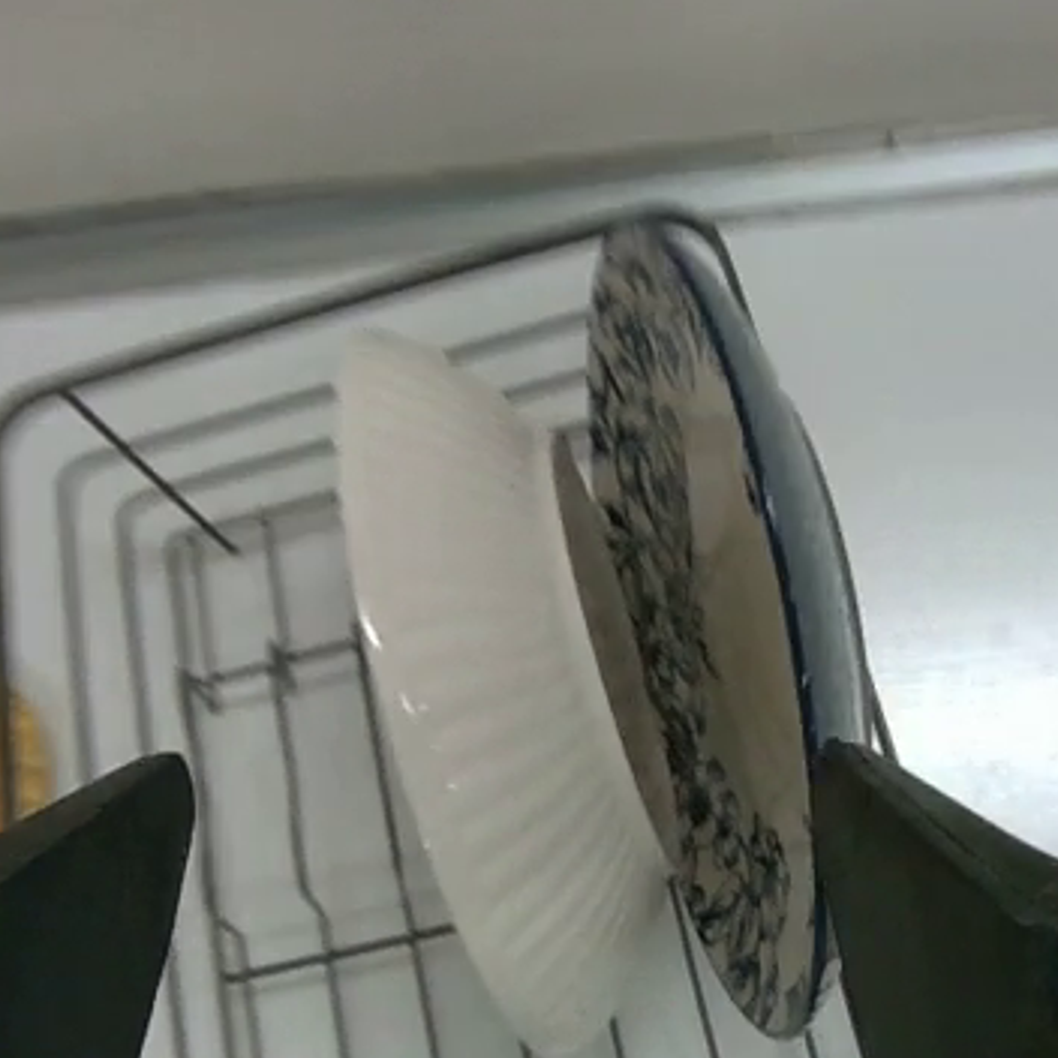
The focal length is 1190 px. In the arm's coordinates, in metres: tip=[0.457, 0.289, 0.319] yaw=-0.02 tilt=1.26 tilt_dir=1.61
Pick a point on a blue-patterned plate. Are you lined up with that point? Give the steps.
Blue-patterned plate: at (689, 398)
Where the gripper would land if lowered vertically: (637, 927)
Offset right in the image ≈ 0.020 m
Offset up in the image ≈ 0.140 m
Image right, in the arm's axes = (cos(yaw), sin(yaw)) = (cos(-0.02), sin(-0.02)) = (1.000, -0.020)
Image up, in the arm's axes = (-sin(yaw), cos(yaw)) = (0.020, 1.000)
Move = offset right · image right + offset up · image up = 0.020 · (1.000, -0.020) + 0.140 · (0.020, 1.000) = (0.023, 0.140) m
New position = tip + move = (0.457, 0.289) + (0.023, 0.140) = (0.480, 0.429) m
Length of the move = √(0.023² + 0.140²) = 0.142 m
Lined up (within 0.02 m)? 0.142 ≥ 0.02, so no
